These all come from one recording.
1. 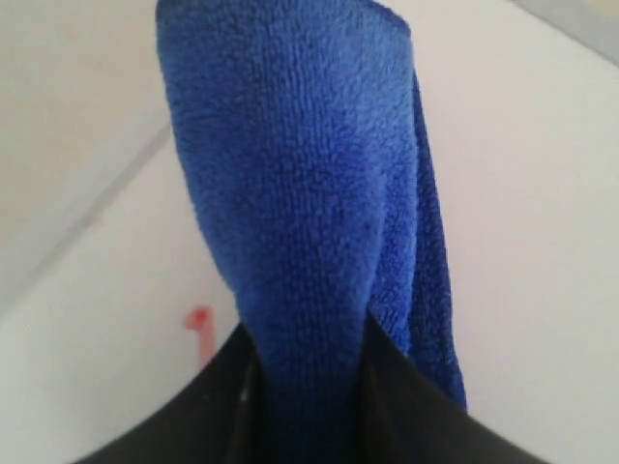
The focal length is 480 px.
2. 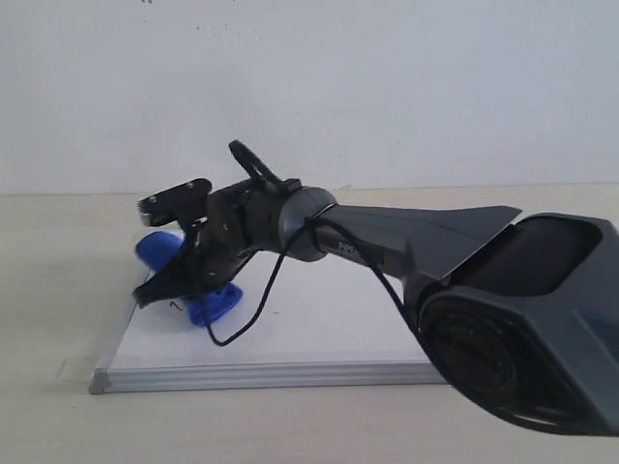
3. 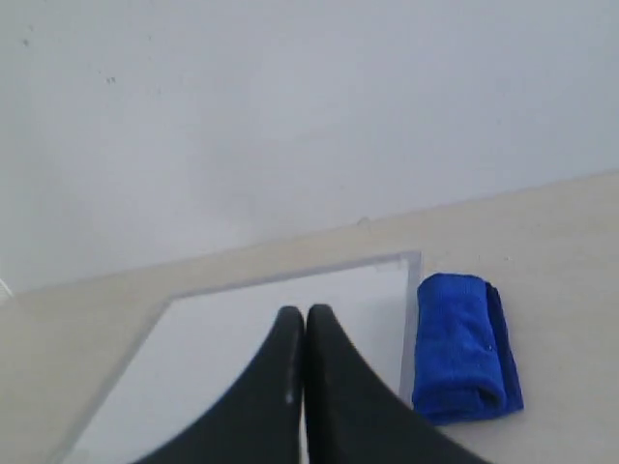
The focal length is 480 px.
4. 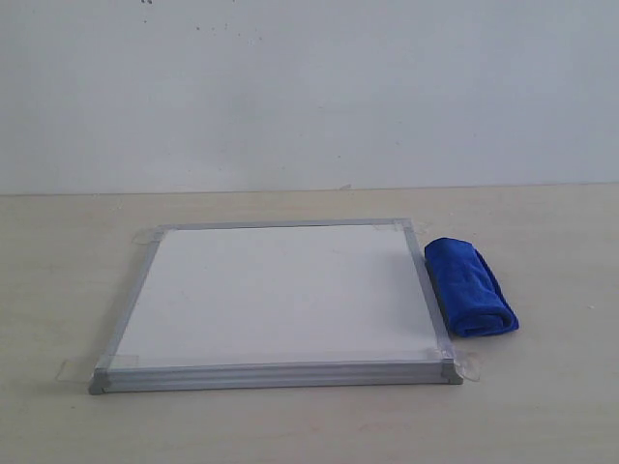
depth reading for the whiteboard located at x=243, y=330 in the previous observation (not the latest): 0.611 m
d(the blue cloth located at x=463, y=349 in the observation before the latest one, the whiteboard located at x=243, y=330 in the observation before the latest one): 0.299 m
